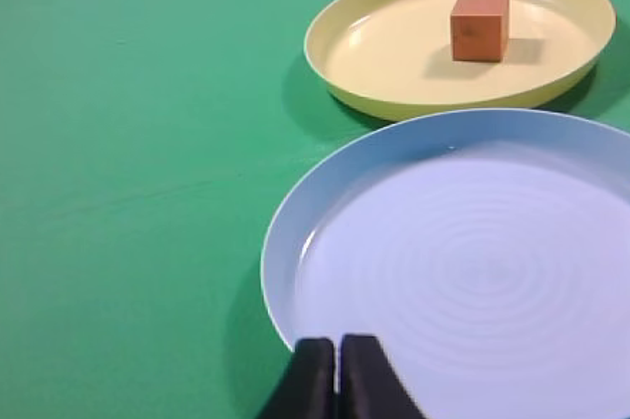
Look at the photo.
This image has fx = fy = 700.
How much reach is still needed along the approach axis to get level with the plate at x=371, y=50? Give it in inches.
Around 15.6 inches to go.
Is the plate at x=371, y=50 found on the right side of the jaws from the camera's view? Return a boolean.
true
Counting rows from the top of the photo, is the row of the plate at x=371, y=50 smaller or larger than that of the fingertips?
The row number is smaller for the plate at x=371, y=50.
